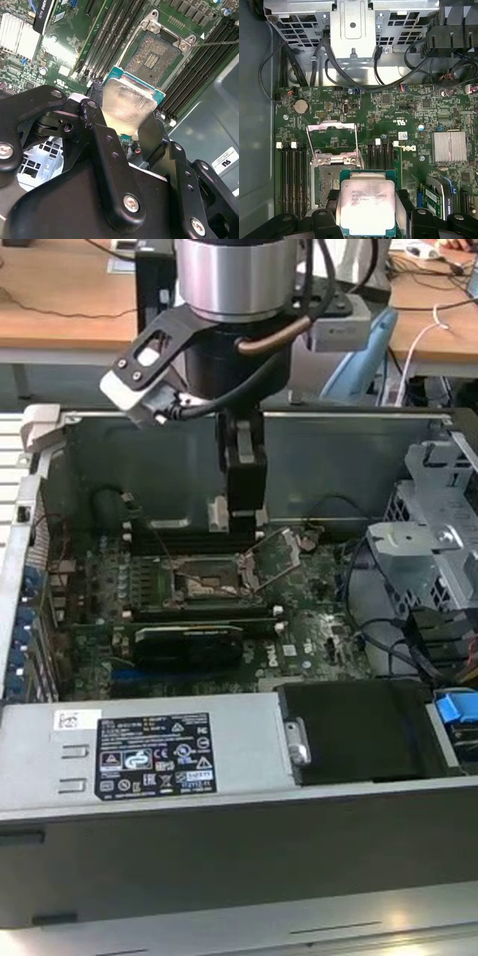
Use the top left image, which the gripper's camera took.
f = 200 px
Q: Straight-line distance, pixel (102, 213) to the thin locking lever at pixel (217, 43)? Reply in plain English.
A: Straight-line distance, pixel (102, 213) to the thin locking lever at pixel (217, 43): 25.2 centimetres.
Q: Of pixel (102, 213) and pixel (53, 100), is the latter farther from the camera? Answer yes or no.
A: yes
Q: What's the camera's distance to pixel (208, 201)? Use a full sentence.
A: Looking through the camera, pixel (208, 201) is about 10.3 centimetres away.
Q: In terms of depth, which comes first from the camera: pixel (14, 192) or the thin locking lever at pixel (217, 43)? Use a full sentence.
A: Comparing pixel (14, 192) and the thin locking lever at pixel (217, 43), the smaller distance from the camera belongs to pixel (14, 192).
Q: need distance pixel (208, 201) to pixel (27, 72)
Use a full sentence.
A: In the real scene, pixel (208, 201) and pixel (27, 72) are separated by 25.8 centimetres, point to point.
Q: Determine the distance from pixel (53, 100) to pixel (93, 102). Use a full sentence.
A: Between pixel (53, 100) and pixel (93, 102), the distance is 2.6 centimetres.
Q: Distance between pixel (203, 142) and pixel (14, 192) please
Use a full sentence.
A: The direct distance between pixel (203, 142) and pixel (14, 192) works out to 23.4 centimetres.
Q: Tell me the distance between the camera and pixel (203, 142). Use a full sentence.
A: By my estimate, pixel (203, 142) is 24.9 centimetres from the camera.
